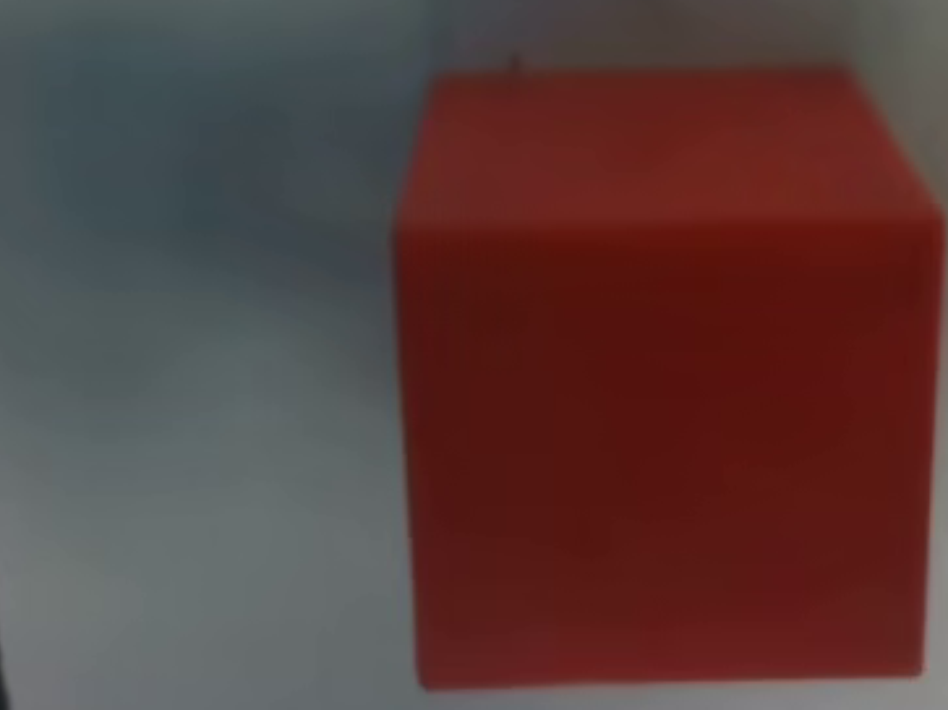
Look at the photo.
distance camera the red cube at (662, 371)
No need to be exact.
Answer:
About 14 cm
